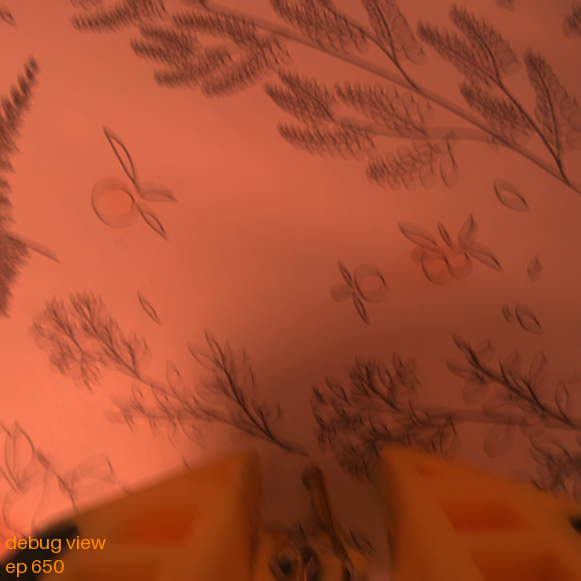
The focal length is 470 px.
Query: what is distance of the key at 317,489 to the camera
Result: 9 cm
